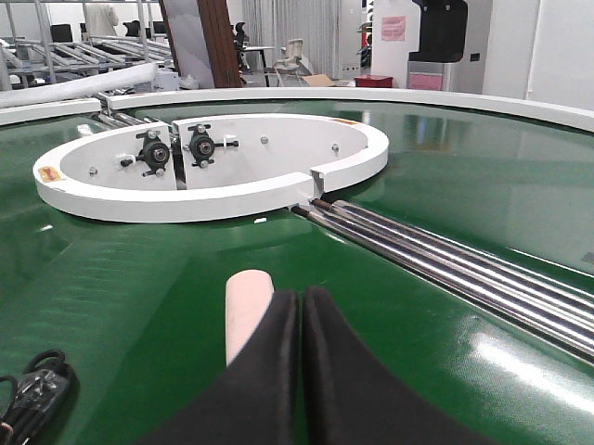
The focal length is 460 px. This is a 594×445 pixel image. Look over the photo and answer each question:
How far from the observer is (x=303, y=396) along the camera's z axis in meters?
0.110

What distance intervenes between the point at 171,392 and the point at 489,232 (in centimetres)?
43.1

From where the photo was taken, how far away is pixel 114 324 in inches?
16.66

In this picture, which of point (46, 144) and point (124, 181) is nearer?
point (124, 181)

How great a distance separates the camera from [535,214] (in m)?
0.636

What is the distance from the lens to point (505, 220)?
2.045ft

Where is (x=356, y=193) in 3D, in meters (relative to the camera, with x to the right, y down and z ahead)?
(0.096, -0.022, 0.740)

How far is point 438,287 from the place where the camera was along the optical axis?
464mm

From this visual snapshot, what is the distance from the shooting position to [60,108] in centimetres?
141.0

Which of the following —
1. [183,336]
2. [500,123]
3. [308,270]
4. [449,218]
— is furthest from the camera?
[500,123]

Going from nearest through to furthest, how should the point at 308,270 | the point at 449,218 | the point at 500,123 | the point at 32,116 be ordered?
1. the point at 308,270
2. the point at 449,218
3. the point at 500,123
4. the point at 32,116

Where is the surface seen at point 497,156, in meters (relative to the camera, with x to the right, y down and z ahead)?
(0.394, -0.099, 0.909)

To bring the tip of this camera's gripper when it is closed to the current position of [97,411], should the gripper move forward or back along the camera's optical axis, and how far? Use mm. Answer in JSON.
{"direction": "forward", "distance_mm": 209}

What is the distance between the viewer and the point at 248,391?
72 mm

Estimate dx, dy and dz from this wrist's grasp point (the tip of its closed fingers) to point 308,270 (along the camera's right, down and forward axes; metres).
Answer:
(0.012, 0.040, 0.385)

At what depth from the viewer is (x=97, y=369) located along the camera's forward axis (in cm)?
36.8

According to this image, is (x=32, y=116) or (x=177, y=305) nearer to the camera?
(x=177, y=305)

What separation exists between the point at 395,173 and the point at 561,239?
0.319 m

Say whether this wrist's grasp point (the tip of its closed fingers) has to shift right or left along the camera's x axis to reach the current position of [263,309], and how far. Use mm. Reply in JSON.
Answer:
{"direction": "left", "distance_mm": 25}

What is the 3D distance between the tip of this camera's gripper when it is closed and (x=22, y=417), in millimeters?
275

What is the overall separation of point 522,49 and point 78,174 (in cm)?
339.6

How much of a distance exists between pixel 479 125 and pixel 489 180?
1.483 ft

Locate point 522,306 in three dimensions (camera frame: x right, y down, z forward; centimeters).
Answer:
(21.0, 9.3, 43.1)

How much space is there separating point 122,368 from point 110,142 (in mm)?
709

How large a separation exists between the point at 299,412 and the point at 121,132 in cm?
84.5

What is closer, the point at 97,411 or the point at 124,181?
the point at 97,411

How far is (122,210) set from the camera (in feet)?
2.034
